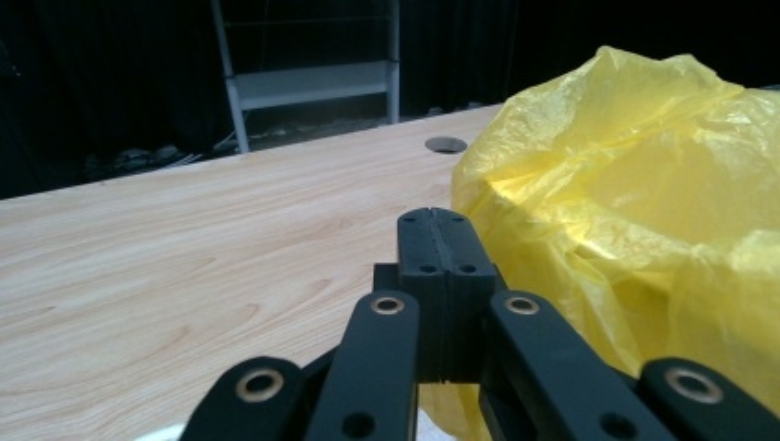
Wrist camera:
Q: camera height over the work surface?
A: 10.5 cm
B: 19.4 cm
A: B
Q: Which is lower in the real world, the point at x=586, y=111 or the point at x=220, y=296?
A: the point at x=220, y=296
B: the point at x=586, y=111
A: A
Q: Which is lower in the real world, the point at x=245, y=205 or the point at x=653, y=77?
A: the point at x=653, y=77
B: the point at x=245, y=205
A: B
